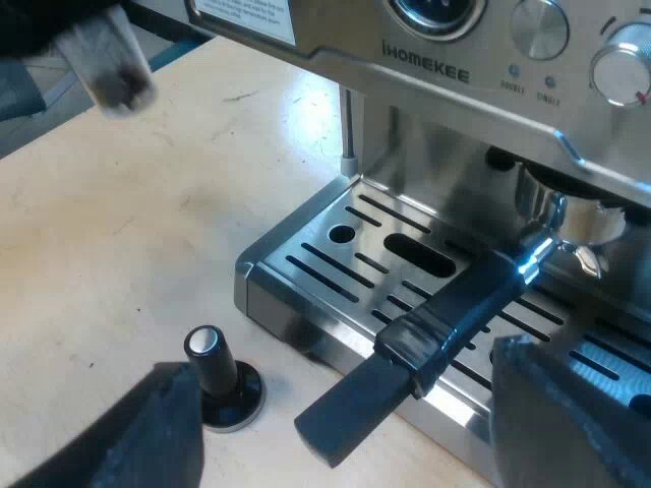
Would you say the espresso machine at (427, 61) or the black knob at (219, 381) is farther from the camera?
Answer:
It's the black knob.
The surface at (624, 210) or the thin steam wand at (348, 132), which one's closer?
Answer:
It's the surface at (624, 210).
What's the depth to the slotted drip tray at (346, 254)?
Answer:
Close to 43.5 cm.
